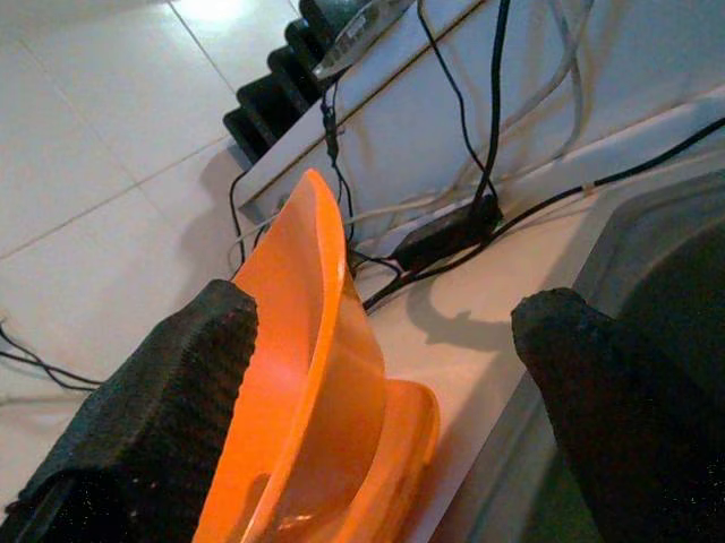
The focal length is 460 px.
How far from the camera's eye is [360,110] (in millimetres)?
534

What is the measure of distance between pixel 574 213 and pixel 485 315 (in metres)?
0.13

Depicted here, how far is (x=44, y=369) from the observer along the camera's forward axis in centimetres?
63.1

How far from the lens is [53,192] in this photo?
0.69m

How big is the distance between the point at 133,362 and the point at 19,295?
0.73 meters

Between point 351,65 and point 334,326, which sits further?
point 351,65

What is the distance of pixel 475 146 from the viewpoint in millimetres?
457

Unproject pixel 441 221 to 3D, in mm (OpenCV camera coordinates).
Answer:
(91, -55, 524)

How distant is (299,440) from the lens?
4.36 inches

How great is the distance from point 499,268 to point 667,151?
0.16m

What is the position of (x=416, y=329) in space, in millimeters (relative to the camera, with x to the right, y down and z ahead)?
(48, 54, 406)

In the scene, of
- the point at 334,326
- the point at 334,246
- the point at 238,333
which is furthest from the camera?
the point at 334,246

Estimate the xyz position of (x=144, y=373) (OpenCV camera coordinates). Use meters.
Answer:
(-0.032, 0.015, 0.066)

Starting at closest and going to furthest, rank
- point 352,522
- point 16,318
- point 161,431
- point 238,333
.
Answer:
point 161,431 < point 238,333 < point 352,522 < point 16,318

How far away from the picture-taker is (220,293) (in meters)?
0.09

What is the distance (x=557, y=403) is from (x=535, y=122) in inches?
15.21

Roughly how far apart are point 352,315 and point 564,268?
241 millimetres

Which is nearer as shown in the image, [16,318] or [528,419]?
[528,419]

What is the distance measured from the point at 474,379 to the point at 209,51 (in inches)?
33.56

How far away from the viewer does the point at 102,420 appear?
0.06m

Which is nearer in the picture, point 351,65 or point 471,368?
point 471,368

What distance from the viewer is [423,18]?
0.41m

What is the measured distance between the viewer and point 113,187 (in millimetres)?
742
